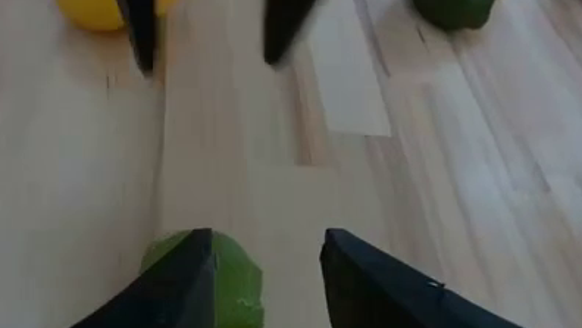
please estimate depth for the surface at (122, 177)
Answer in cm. The camera is 22 cm from the surface at (122, 177).
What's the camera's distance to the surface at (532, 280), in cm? It's roughly 26 cm from the lens.
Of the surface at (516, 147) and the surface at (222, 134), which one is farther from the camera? I think the surface at (516, 147).
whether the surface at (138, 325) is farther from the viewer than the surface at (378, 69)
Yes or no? No
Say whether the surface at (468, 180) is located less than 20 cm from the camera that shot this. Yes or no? No
